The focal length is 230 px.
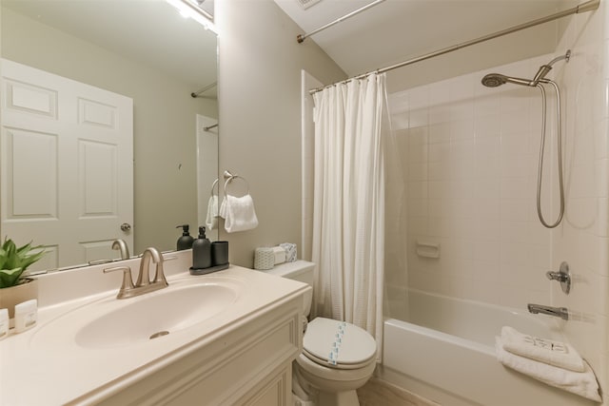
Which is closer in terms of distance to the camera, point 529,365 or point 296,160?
point 529,365

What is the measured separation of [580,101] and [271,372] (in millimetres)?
1847

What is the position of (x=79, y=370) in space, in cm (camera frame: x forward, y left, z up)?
(42, 41, -30)

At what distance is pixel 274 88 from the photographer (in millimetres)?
1453

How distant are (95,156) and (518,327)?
254 cm

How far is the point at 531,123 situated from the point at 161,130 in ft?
7.61

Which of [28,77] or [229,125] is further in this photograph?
[229,125]

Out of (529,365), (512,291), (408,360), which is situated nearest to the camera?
(529,365)

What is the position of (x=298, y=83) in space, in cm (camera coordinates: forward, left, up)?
(164, 4, 85)

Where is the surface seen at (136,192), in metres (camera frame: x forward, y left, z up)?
(0.89, 0.65, 0.04)

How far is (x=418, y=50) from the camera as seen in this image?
6.25 feet

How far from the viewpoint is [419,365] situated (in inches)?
51.9

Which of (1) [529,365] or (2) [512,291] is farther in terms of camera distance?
(2) [512,291]

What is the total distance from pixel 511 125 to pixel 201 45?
2.10m

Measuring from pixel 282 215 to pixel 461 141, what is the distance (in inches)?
61.6

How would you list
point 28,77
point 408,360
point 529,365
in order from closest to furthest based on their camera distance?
1. point 28,77
2. point 529,365
3. point 408,360

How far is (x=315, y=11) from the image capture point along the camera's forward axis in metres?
1.49

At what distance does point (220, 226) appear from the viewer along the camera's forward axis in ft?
3.84

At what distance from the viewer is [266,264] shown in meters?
1.27

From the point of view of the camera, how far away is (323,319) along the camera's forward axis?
1379mm

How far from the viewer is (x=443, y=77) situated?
6.25ft

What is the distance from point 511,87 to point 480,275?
1.41m

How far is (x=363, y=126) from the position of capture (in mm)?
1447
